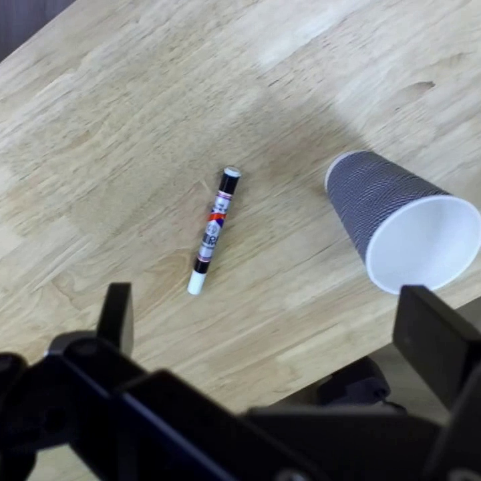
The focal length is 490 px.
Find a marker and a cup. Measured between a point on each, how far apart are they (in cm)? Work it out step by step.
Marker: pixel (230, 172), depth ~ 46.0 cm
Cup: pixel (414, 226), depth ~ 36.9 cm
Offset across the image ~ 13.9 cm
Depth offset = 46.0 - 36.9 = 9.1 cm
Distance = sqrt(offset across the image**2 + depth offset**2) = sqrt(13.9**2 + 9.1**2) = 16.6 cm
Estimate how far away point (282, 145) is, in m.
0.47
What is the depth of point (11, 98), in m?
0.43
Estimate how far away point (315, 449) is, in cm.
8.6
